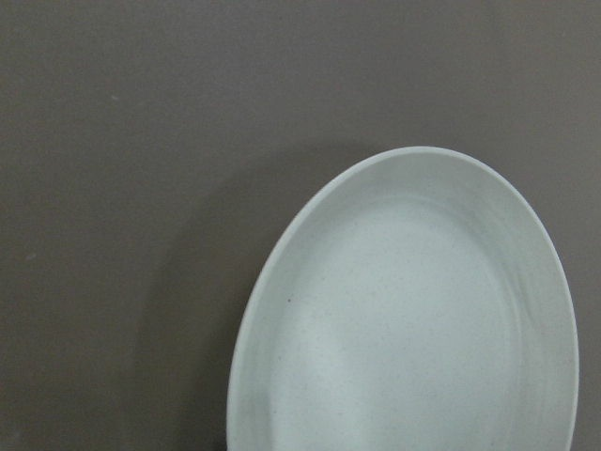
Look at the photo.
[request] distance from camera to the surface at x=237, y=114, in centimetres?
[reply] 17.8 centimetres
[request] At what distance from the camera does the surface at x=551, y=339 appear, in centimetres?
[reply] 24.1 centimetres
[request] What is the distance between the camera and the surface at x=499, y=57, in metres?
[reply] 0.267 metres
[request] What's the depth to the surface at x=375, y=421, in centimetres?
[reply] 19.4 centimetres
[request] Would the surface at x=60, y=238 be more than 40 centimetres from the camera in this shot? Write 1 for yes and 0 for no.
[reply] 0
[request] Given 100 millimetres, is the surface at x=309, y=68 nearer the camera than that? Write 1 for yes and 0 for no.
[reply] 0
